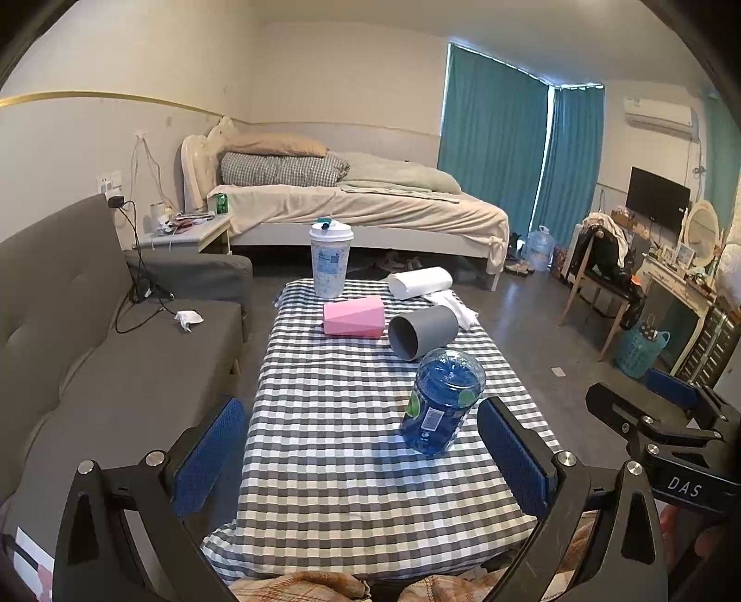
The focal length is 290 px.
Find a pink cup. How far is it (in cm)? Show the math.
Position in the image: (354, 316)
Edge pixels: (322, 316), (384, 316)
Apparent span = 384 - 322 = 62 px
True span: about 9.9 cm
Distance = focal length * true span / apparent span = 290 * 9.9 / 62 = 46.3 cm
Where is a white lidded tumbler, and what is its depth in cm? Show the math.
Position in the image: (331, 261)
Edge pixels: (311, 256), (347, 264)
Apparent span = sqrt((347 - 311)^2 + (264 - 256)^2) = 37 px
True span: about 7.2 cm
Distance = focal length * true span / apparent span = 290 * 7.2 / 37 = 56.4 cm
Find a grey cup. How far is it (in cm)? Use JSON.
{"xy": [421, 331], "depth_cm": 40.4}
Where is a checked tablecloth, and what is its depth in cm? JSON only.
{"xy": [323, 485], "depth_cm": 25.1}
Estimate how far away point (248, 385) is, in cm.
96.6
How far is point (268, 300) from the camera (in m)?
1.49
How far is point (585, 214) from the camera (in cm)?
238.9
